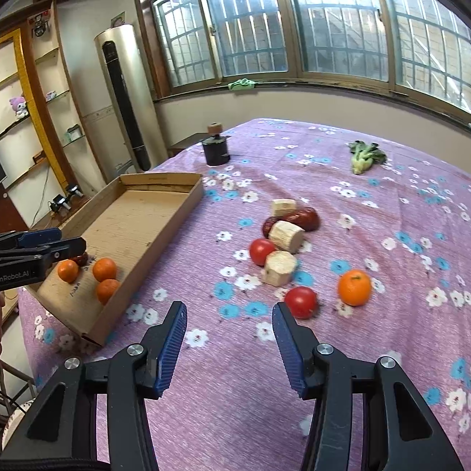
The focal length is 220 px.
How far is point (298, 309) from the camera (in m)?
0.185
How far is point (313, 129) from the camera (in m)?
0.585
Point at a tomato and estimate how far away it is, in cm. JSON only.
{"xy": [301, 301], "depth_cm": 18.4}
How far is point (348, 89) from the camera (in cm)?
86.7
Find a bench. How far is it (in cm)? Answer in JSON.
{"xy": [403, 203], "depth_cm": 28.5}
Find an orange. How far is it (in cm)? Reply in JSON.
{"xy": [354, 287], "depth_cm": 18.2}
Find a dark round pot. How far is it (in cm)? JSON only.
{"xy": [216, 150], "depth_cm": 45.0}
